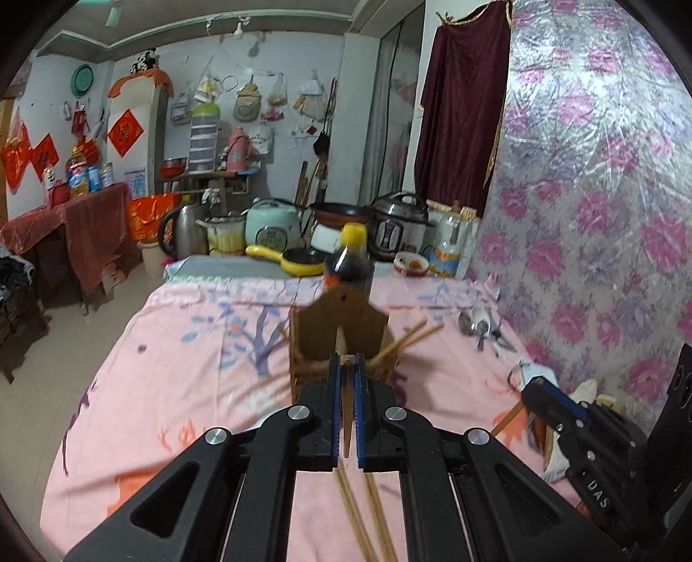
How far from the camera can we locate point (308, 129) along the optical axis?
2.079 metres

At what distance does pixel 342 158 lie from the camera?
6.976 feet

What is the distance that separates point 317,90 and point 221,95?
0.891 m

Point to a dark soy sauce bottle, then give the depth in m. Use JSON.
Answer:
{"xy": [350, 264], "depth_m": 0.373}

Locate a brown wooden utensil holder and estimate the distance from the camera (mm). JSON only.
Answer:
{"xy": [314, 329], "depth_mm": 371}

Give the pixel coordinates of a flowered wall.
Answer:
(606, 216)

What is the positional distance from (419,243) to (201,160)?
71.36 inches

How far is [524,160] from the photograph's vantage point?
55.3 cm

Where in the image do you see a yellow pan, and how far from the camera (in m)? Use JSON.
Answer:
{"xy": [294, 260], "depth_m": 0.816}

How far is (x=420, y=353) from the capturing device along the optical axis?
54.1cm

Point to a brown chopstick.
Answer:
[347, 415]

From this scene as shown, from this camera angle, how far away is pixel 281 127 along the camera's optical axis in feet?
6.614

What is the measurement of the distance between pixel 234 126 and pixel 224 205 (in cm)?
81.1

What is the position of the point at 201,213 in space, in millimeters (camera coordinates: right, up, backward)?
(-573, 318, -901)

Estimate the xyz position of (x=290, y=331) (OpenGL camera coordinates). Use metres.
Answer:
(-0.074, -0.049, -0.340)

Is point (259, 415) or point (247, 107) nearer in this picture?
point (259, 415)

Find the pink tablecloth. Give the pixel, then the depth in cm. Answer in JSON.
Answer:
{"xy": [195, 368], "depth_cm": 41.8}

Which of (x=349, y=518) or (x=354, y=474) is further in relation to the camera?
(x=354, y=474)

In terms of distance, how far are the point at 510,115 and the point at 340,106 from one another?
1800 millimetres

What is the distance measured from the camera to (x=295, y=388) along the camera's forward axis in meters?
0.351

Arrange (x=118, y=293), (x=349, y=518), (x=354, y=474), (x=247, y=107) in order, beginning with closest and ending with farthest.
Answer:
(x=349, y=518) → (x=354, y=474) → (x=118, y=293) → (x=247, y=107)

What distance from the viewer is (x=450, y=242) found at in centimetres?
86.7

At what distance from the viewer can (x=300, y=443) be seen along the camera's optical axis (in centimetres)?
6.6
